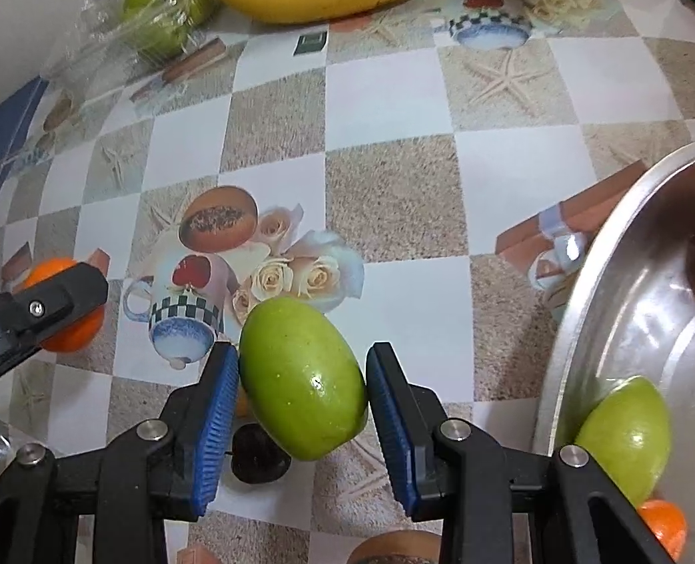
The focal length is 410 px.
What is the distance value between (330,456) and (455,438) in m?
0.10

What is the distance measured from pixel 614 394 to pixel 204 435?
0.13 m

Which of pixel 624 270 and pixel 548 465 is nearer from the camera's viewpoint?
pixel 548 465

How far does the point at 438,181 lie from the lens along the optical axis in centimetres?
17.9

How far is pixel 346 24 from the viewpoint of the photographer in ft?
0.74

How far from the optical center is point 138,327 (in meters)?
0.21

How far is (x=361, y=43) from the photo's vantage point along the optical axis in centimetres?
21.4

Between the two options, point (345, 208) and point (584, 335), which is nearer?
point (584, 335)

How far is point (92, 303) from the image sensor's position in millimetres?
125

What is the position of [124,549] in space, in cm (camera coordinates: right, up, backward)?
(-3.1, -4.1, -4.4)

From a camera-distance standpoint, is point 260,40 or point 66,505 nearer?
point 66,505

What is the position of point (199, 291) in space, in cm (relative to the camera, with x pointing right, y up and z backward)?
(-7.7, -0.6, -20.4)

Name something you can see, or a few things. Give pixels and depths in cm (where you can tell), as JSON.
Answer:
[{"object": "steel bowl", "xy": [656, 323]}, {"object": "dark plum", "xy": [259, 451], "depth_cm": 15.4}, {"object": "green oval fruit", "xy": [302, 388], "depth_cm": 10.8}]

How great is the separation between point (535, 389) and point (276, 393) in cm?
10.2

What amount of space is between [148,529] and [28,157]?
438 millimetres

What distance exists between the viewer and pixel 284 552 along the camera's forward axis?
15.5 cm

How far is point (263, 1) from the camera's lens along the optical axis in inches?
8.69

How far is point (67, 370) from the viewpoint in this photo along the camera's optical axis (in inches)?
8.74
